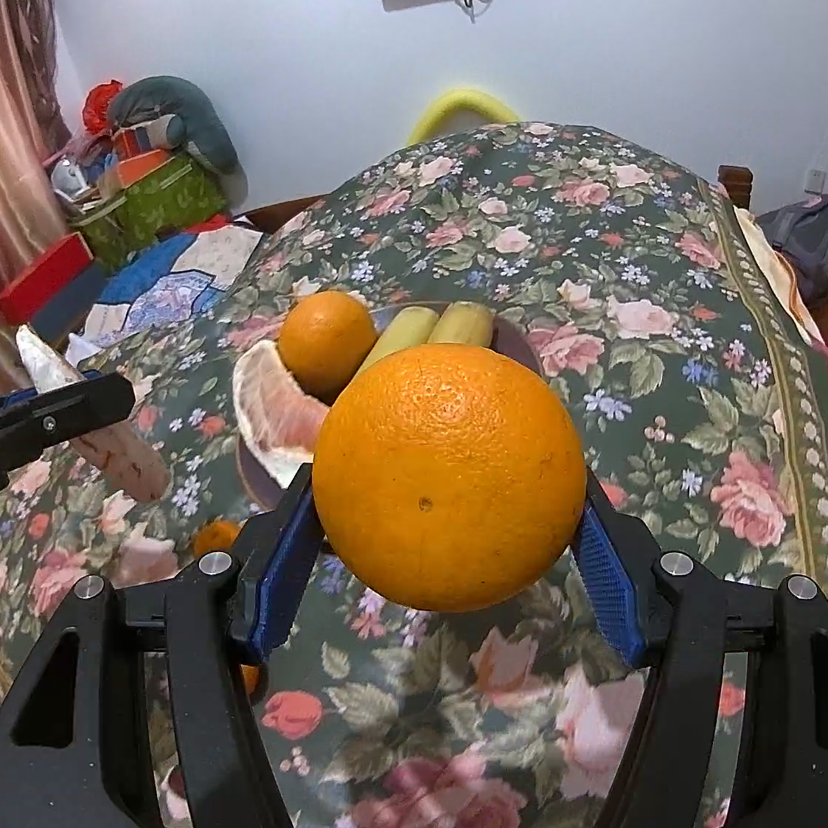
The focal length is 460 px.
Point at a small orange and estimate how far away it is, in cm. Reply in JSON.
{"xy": [448, 474], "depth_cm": 8.7}
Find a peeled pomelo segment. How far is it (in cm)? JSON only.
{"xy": [280, 421], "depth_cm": 24.7}
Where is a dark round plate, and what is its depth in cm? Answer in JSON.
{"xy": [510, 341], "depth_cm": 29.1}
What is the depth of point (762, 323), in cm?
29.2
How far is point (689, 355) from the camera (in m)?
0.27
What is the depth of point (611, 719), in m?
0.13
